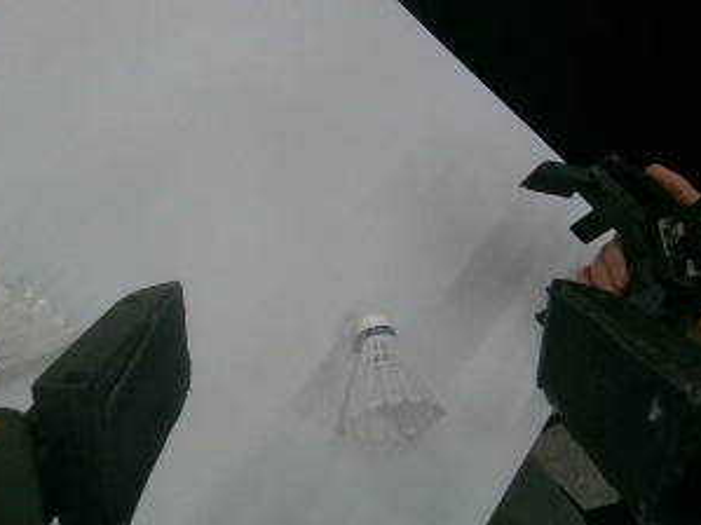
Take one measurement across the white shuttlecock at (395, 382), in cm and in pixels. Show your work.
Actual size ≈ 6.9 cm
Edges: (395, 333), (395, 437)
Size in the image = 437 - 333 = 104 px
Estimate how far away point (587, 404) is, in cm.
8.0
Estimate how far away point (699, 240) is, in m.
0.302
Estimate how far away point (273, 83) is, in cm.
41.5
